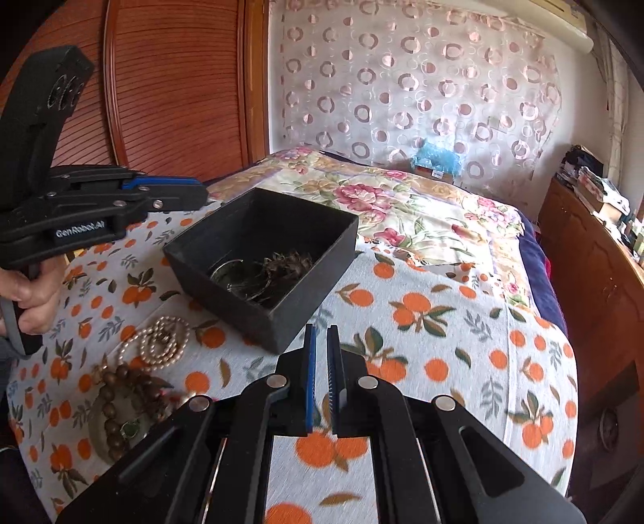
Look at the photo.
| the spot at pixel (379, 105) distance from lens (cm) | 156 |
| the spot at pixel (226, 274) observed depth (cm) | 23 |
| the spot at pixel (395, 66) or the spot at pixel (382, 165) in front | spot at pixel (395, 66) |
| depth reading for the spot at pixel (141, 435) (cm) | 11 |
